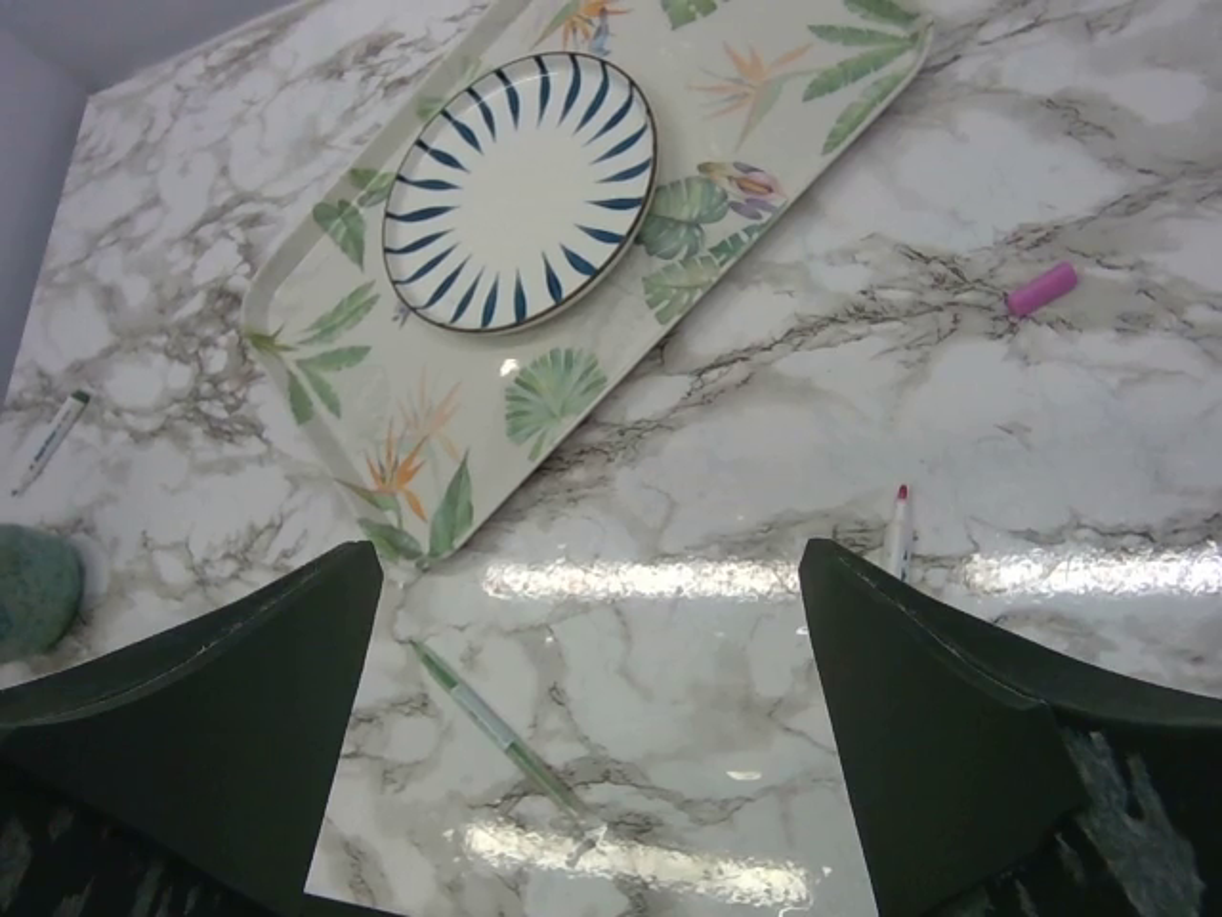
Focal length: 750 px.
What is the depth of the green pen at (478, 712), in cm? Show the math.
Physical size ≈ 15.1 cm
Opposite edges: (409, 643), (591, 826)
Size in pixels = √((591 - 409)² + (826 - 643)²) = 258 px
Distance from the camera = focal length × physical size / size in pixels = 750 × 15.1 / 258 = 43.9 cm
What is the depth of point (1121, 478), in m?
0.327
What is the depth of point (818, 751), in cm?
34.8
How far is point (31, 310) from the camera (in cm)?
73.6
